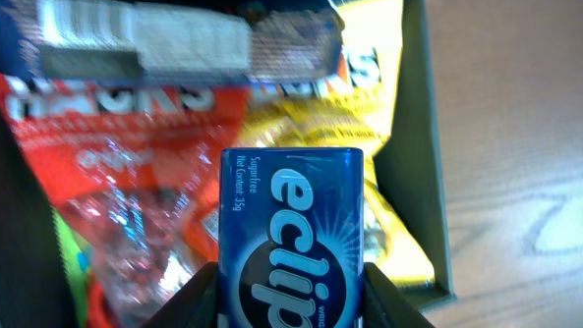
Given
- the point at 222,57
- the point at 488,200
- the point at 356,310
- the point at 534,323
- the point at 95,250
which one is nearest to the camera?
the point at 356,310

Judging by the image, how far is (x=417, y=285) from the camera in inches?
6.86

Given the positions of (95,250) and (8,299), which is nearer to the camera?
(8,299)

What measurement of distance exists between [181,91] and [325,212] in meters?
0.101

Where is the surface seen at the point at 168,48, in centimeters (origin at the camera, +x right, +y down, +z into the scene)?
(-4.6, -4.3, 11.7)

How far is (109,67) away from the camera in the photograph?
11.8 cm

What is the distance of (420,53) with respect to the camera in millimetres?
151

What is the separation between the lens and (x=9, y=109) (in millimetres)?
136

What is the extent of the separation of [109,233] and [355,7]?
6.08 inches

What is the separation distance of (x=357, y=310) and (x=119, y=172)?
0.118 metres

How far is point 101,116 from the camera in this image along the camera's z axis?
0.139m

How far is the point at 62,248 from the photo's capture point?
0.538 ft

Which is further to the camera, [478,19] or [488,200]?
[488,200]

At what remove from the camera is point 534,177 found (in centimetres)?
27.7

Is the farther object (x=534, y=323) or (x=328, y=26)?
(x=534, y=323)

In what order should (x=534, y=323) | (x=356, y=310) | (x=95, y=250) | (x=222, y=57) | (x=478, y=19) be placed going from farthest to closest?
(x=534, y=323)
(x=478, y=19)
(x=95, y=250)
(x=222, y=57)
(x=356, y=310)

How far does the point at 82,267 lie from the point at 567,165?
38.2cm

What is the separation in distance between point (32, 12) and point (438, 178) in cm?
18.1

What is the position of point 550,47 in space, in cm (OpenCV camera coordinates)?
(21.3, -9.6, 26.4)

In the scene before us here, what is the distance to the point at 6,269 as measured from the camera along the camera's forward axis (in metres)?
0.125

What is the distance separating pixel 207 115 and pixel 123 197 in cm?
5.4

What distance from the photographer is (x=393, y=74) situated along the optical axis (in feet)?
0.532

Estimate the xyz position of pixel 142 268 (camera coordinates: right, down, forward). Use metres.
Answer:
(-0.070, 0.049, 0.147)
